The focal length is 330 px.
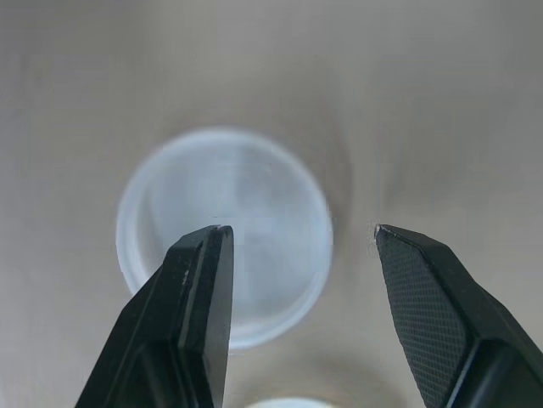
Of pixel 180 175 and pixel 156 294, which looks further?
pixel 180 175

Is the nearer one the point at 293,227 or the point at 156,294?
the point at 156,294

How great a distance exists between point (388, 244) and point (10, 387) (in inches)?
5.90

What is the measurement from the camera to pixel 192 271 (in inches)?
2.70

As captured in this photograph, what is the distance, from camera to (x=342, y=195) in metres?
0.112

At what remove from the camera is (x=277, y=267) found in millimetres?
112

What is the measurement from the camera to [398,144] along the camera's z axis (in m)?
0.111

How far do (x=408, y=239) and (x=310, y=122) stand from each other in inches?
2.01

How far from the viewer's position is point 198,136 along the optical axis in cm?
11.1

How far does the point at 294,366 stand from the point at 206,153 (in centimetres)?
7.8

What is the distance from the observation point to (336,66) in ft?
0.365

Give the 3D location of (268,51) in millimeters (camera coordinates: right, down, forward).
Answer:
(-2, -52, 111)

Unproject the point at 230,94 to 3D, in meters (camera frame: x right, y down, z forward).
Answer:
(-0.015, -0.037, 0.111)

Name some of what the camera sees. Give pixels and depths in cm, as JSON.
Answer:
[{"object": "lid", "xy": [262, 255], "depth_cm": 11.3}]

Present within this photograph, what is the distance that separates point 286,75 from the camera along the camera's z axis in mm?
111

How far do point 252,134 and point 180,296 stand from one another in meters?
0.064

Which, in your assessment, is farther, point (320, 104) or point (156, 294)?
point (320, 104)

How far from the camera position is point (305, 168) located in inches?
4.38
